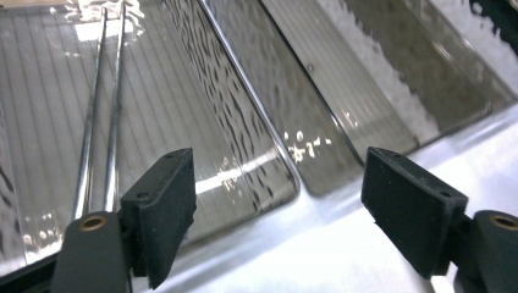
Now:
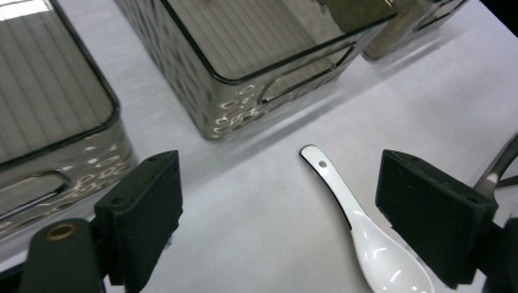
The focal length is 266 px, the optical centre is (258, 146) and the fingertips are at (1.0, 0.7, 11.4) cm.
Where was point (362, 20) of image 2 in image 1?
[458, 115]
